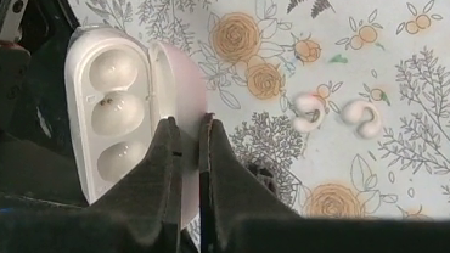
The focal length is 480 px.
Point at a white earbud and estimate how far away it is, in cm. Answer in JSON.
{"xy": [353, 113], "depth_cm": 33.6}
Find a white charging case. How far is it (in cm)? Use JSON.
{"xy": [121, 85], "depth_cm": 14.9}
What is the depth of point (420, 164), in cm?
32.0
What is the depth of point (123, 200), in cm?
8.3
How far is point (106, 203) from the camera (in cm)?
8.2
